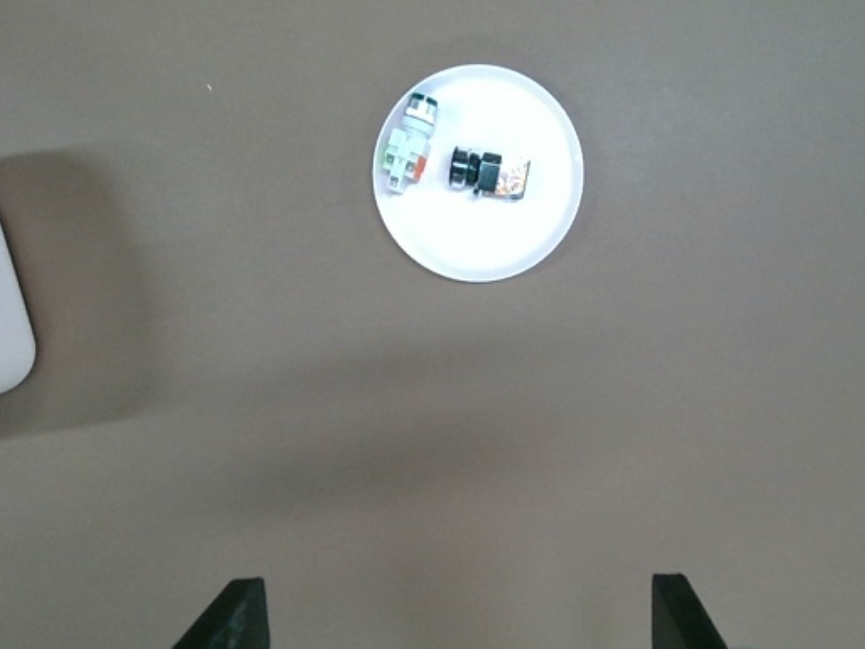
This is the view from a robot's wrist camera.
The width across the pale pink plate near (482, 252) works out to 18.6 centimetres.
The small green-and-white component near (408, 146) is at a depth of 55.1 centimetres.
The pale pink plate near (482, 252) sits 59.8 centimetres from the camera.
The z-distance from the camera to the orange switch near (487, 173) is 57.2 centimetres.
